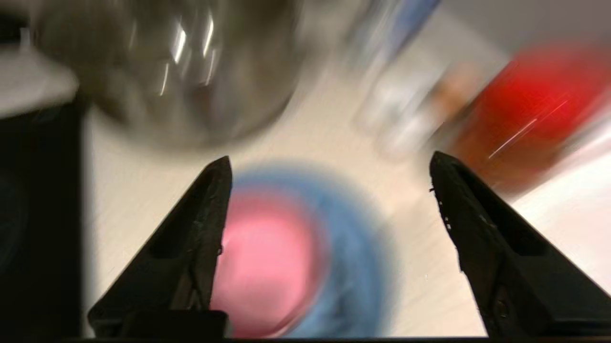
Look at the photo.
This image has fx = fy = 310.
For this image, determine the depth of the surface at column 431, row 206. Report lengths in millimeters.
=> about 303mm
